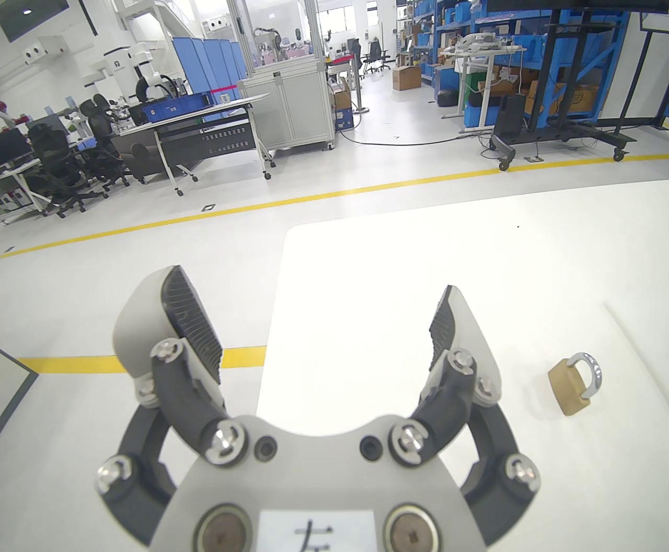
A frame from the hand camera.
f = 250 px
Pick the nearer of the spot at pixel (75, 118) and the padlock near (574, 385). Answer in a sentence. The padlock near (574, 385) is closest.
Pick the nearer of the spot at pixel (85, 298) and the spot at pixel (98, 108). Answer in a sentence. The spot at pixel (85, 298) is closest.
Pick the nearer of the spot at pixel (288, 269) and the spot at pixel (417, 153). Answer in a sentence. The spot at pixel (288, 269) is closest.
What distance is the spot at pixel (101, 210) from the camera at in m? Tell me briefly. Roughly 2.84m from the viewpoint.
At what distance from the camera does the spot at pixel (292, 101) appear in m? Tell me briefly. Approximately 2.71m.
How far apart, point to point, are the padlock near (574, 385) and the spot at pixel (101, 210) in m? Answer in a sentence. They're about 4.01m apart.
